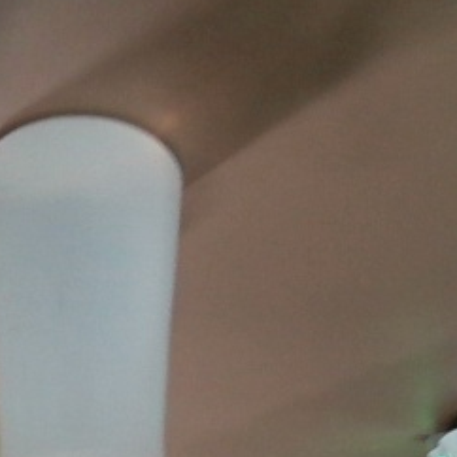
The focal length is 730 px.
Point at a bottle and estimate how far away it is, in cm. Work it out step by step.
Pixel: (80, 410)
Edge pixels: (1, 442), (165, 441)
Apparent span = sqrt((165 - 1)**2 + (442 - 441)**2) = 164 px
True span ~ 4.9 cm
Distance from the camera = focal length * true span / apparent span = 730 * 4.9 / 164 = 21.8 cm
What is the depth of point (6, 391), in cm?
21.5
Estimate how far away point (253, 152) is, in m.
0.25
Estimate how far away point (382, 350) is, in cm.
43.8
